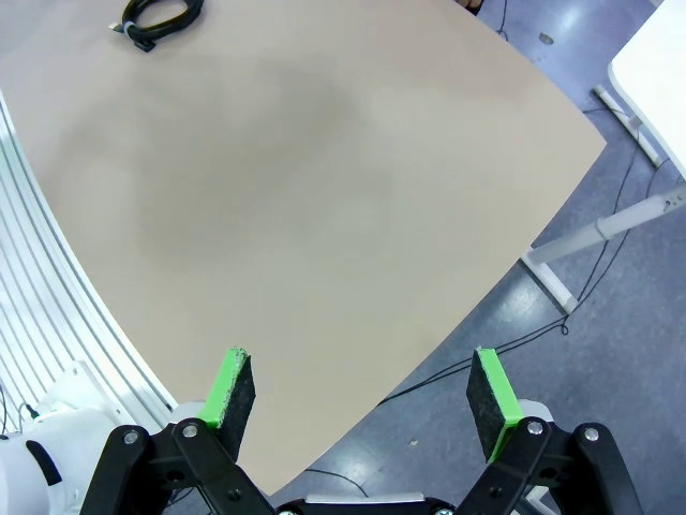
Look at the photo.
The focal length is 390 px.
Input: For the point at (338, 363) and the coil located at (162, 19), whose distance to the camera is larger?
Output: the coil located at (162, 19)
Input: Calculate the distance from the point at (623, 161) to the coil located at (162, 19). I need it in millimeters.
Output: 1793 millimeters
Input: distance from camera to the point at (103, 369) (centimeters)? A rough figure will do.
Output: 49 centimeters
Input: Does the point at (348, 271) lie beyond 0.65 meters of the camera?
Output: no
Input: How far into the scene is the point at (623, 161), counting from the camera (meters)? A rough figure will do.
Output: 1.40 meters
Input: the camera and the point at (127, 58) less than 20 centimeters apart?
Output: no
